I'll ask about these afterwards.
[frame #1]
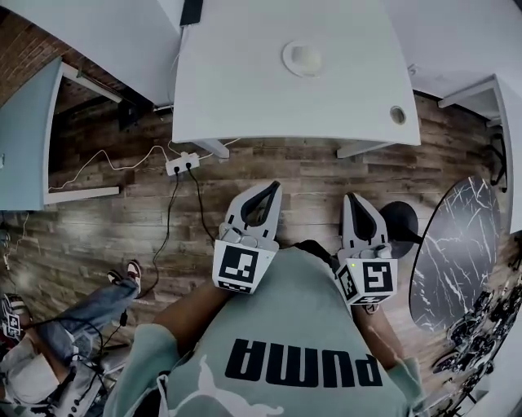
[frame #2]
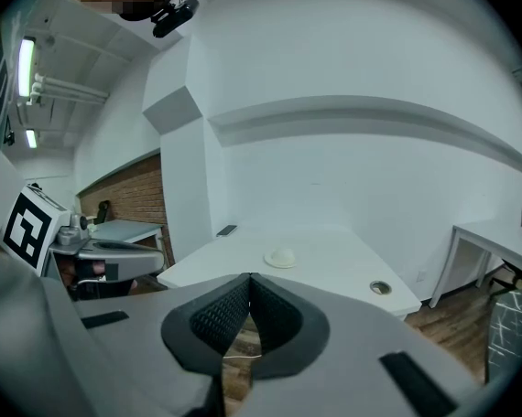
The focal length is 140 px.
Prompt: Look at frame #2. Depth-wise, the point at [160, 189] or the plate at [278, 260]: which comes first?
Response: plate at [278, 260]

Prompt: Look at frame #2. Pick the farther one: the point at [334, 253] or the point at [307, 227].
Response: point at [307, 227]

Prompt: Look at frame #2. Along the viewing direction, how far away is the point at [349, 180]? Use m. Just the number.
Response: 0.698

